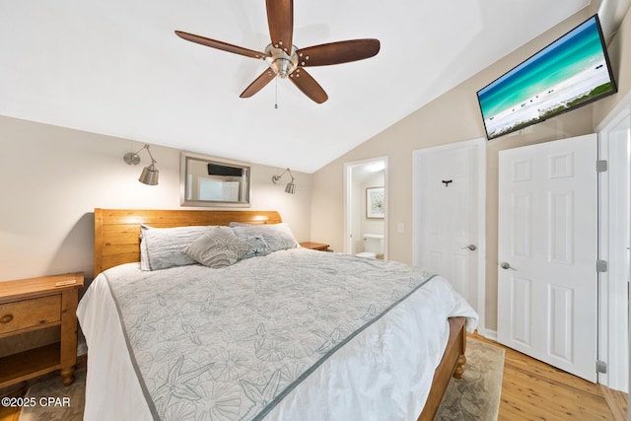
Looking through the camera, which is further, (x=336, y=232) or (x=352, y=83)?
(x=336, y=232)

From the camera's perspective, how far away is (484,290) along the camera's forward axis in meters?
2.58

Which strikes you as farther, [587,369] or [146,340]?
[587,369]

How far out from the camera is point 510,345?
2.31 meters

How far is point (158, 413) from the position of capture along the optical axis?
0.62 meters

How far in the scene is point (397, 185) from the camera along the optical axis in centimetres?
331

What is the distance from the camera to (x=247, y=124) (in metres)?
2.71

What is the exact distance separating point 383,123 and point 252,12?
2.20m

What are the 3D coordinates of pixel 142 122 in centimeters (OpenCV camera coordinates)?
(-168, -85, 227)

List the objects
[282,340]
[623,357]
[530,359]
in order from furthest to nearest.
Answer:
[530,359] → [623,357] → [282,340]

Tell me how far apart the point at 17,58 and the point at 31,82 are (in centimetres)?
20

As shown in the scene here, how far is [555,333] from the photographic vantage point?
2.03 meters

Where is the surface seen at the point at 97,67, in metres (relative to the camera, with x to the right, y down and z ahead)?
(-1.59, -1.04, 1.71)

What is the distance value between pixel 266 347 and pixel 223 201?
255cm

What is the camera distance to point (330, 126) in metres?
3.17

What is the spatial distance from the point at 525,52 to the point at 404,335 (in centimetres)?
307

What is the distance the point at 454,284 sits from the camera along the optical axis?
9.34ft

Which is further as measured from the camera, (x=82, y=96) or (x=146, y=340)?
(x=82, y=96)

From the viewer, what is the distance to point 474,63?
8.21 ft

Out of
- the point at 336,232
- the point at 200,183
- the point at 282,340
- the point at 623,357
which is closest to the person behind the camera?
the point at 282,340

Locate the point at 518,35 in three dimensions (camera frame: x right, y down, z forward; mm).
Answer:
(1950, -1689, 2258)

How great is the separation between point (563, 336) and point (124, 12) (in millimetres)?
4040

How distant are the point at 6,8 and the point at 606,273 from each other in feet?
14.1
